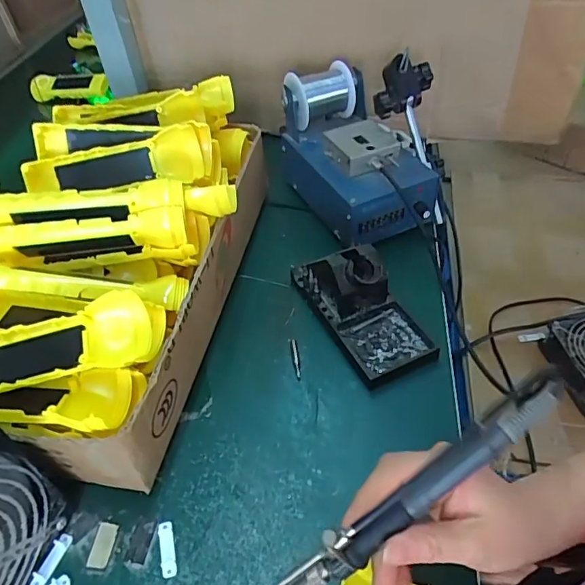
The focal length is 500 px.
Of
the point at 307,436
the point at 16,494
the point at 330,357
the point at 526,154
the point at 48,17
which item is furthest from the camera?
the point at 48,17

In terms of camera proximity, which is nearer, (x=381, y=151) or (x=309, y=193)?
(x=381, y=151)

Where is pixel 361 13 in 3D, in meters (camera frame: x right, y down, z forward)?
(0.093, -0.379, 0.677)

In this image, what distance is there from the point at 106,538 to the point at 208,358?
17.0cm

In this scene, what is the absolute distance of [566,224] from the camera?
878 mm

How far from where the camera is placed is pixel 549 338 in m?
0.66

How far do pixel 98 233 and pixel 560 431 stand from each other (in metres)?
0.57

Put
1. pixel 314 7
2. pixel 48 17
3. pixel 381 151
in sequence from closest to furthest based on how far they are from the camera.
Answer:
pixel 381 151 < pixel 314 7 < pixel 48 17

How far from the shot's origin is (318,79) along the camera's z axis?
605 millimetres

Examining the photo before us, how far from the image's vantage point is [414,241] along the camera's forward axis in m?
0.57

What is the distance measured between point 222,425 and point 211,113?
342 mm

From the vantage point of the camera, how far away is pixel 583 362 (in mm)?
617

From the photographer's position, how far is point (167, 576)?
34.6cm

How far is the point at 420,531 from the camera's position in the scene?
0.849 ft

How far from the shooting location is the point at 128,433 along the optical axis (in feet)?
1.09

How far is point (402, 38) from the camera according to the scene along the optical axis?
2.565 feet

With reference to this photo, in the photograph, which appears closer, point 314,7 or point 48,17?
point 314,7

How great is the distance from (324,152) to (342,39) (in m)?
0.32

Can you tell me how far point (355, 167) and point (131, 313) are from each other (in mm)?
308

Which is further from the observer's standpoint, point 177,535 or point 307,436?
point 307,436

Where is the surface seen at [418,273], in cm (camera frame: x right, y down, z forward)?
(13.3, -2.0, 52.9)

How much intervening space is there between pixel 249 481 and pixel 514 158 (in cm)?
84.5

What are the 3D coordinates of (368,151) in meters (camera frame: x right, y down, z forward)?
(0.083, -0.154, 0.546)
